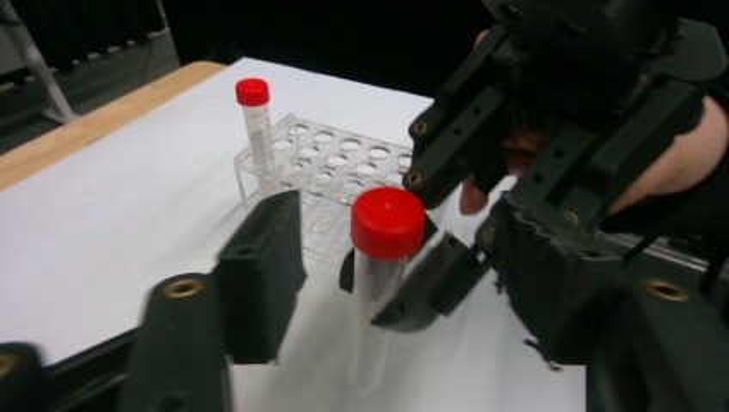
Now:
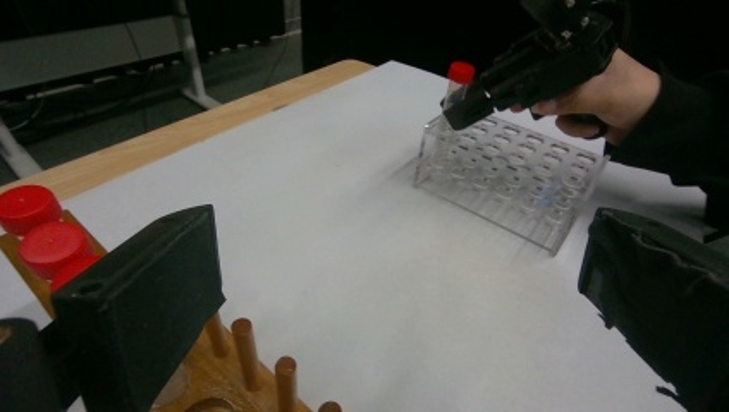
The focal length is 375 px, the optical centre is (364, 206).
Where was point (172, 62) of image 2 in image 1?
[26, 79]
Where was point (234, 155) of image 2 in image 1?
[2, 231]
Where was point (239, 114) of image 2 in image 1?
[36, 160]
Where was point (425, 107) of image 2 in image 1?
[279, 113]
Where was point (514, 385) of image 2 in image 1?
out of view
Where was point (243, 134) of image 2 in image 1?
[23, 195]
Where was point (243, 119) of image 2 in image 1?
[40, 166]
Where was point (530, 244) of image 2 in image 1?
hidden
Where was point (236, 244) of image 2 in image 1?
out of view
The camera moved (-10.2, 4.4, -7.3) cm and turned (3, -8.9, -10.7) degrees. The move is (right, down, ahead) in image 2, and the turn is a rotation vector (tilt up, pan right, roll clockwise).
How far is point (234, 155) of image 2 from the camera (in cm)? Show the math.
In image 1: (2, 231)
Lens distortion: small
With the camera's turn undone = (2, 231) rotated by (-3, 8.9, 10.7) degrees = (100, 192)
Shift in x = 100 - 234 = -134 px
Pixels from centre = 100 - 364 = -264 px
Depth = (focal length * move right - pixels from centre * move ahead) / shift = (375 * (-10.2) - (-264) * (-7.3)) / (-134) = (-3825 - 1927.2) / (-134) = -5752.2 / (-134) = 42.9 cm
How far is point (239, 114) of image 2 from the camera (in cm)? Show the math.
In image 1: (36, 160)
Lens distortion: small
With the camera's turn undone = (36, 160) rotated by (-3, 8.9, 10.7) degrees = (139, 136)
Shift in x = 139 - 239 = -100 px
Pixels from centre = 139 - 364 = -225 px
Depth = (focal length * move right - pixels from centre * move ahead) / shift = (375 * (-10.2) - (-225) * (-7.3)) / (-100) = (-3825 - 1642.5) / (-100) = -5467.5 / (-100) = 54.7 cm
